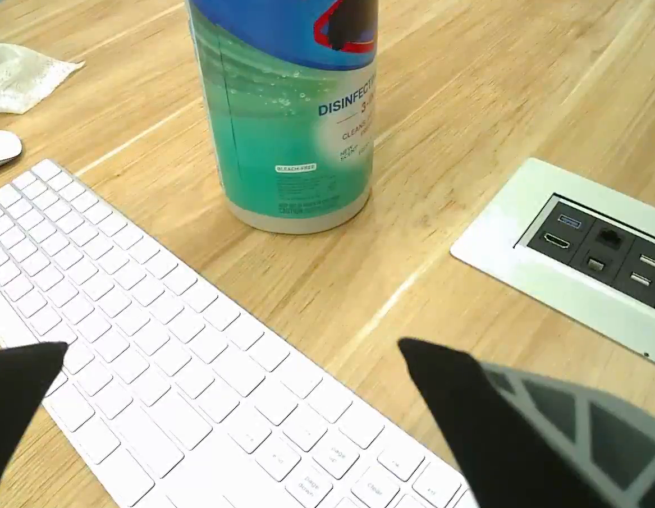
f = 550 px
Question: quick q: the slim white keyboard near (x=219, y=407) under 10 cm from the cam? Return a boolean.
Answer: false

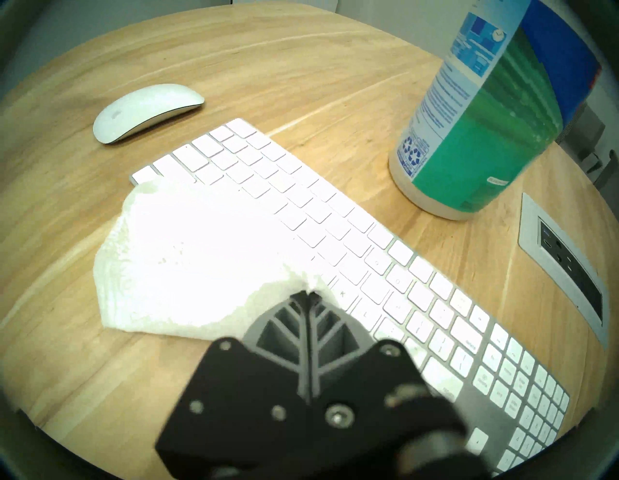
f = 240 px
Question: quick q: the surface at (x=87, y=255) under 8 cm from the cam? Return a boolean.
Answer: false

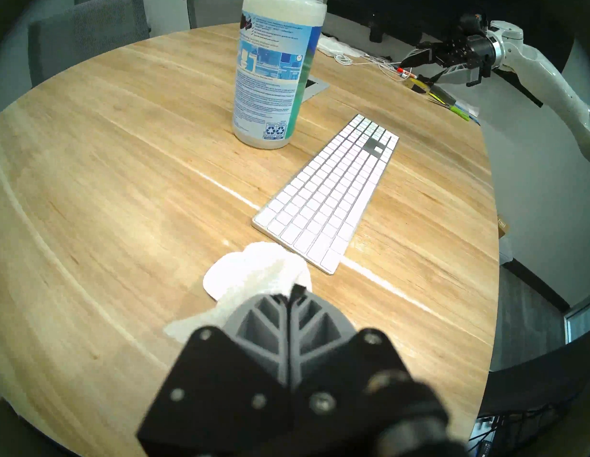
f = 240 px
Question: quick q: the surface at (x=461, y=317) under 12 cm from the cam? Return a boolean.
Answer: false

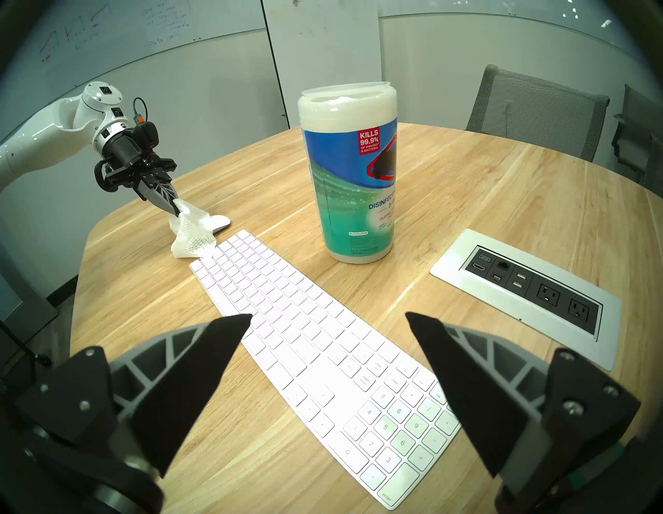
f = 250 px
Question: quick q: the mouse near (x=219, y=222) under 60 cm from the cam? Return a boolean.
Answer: true

